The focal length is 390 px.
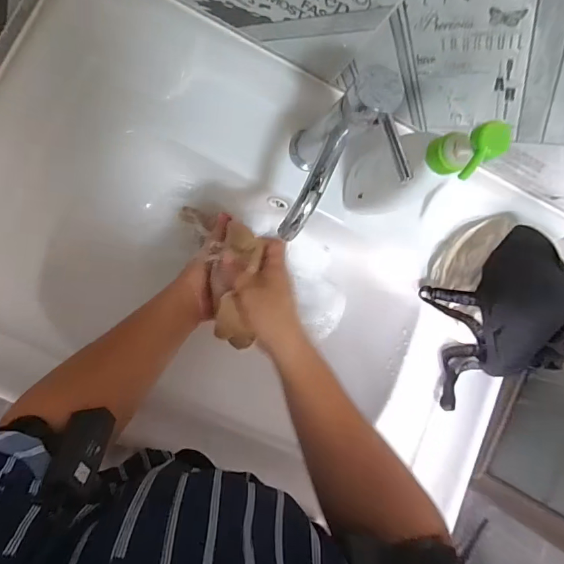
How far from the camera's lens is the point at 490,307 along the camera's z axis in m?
0.494

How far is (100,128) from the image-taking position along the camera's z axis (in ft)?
1.473

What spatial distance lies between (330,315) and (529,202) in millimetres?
296

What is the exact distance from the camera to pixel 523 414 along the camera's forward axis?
151.4 cm

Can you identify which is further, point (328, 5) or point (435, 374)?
point (435, 374)

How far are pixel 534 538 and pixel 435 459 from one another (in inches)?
40.29

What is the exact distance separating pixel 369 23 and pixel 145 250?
381 millimetres

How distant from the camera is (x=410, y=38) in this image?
0.366 m

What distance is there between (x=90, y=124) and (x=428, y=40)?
37.7cm

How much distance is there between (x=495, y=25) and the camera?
0.331 meters

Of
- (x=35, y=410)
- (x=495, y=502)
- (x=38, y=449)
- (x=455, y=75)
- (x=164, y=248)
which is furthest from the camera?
(x=495, y=502)

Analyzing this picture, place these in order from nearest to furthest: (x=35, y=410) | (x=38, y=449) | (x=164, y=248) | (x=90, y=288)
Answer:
1. (x=38, y=449)
2. (x=35, y=410)
3. (x=90, y=288)
4. (x=164, y=248)

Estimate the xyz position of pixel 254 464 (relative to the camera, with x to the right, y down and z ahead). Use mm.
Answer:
(-36, 210, 473)

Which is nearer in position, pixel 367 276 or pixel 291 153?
pixel 291 153

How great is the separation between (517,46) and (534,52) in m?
0.015

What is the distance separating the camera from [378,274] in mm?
588

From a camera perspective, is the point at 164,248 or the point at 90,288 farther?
the point at 164,248

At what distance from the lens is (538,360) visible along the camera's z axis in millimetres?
545

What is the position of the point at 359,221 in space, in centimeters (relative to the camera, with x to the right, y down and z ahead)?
(10.7, -9.2, 58.3)

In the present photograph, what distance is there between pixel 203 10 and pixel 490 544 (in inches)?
66.33

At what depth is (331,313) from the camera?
0.613 metres

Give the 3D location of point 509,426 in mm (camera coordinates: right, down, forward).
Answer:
(783, 499, 1563)

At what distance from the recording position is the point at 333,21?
375 mm
